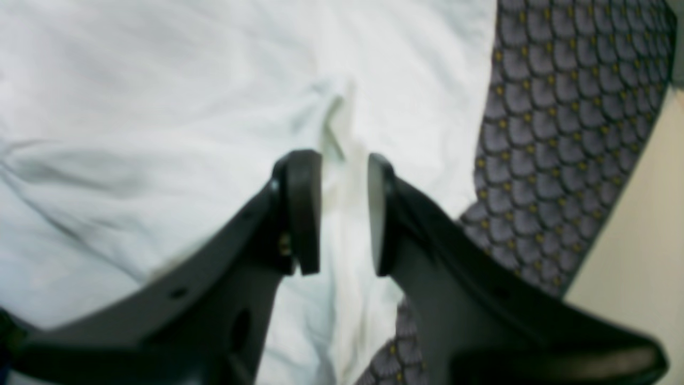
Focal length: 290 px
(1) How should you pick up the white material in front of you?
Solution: Pinch a raised fold gently between the fingertips and lift slowly so it doesn't snag or slip.
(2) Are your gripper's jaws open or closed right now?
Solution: Slightly open
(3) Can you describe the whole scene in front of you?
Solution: Your two dark gripper fingers reach in from the bottom over a crumpled, white, cloth-like material that fills much of the view. To the right is a dark grey surface with a repeating scale-like pattern and small yellowish dots, and beyond its edge is a plain, pale beige area.
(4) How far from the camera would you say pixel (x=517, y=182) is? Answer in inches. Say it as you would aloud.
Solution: Ten inches
